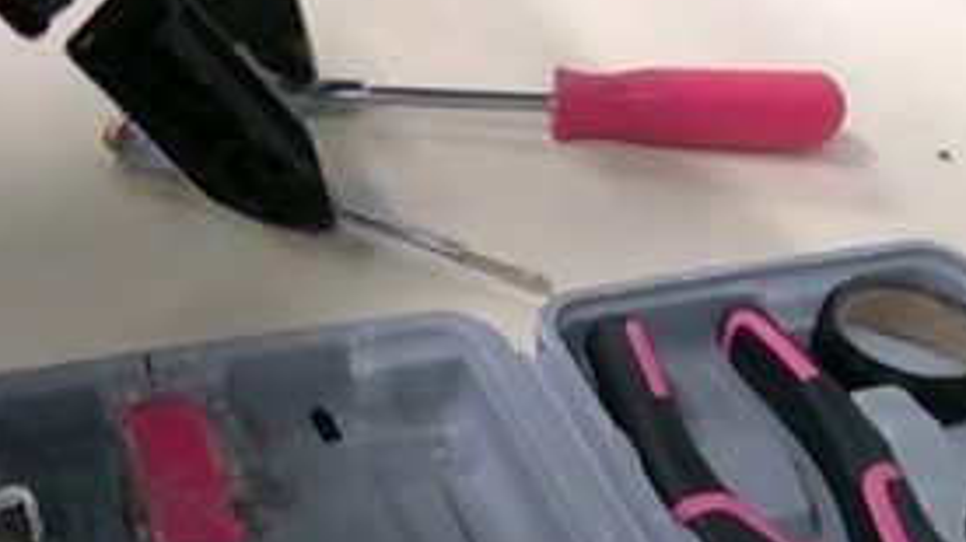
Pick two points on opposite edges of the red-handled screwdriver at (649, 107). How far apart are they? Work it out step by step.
Physical size ≈ 15.1 cm
Opposite edges: (309, 100), (845, 112)
Size in the image = √((845 - 309)² + (112 - 100)²) = 536 px
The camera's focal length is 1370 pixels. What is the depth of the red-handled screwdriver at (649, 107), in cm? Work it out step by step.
Depth = focal length · physical size / size in the image = 1370 · 15.1 / 536 = 38.6 cm
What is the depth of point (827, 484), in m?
0.274
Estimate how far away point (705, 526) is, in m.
0.259
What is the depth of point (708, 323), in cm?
30.7
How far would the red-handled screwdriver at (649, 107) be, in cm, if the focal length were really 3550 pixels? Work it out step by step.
Depth = focal length · physical size / size in the image = 3550 · 15.1 / 536 = 100.0 cm
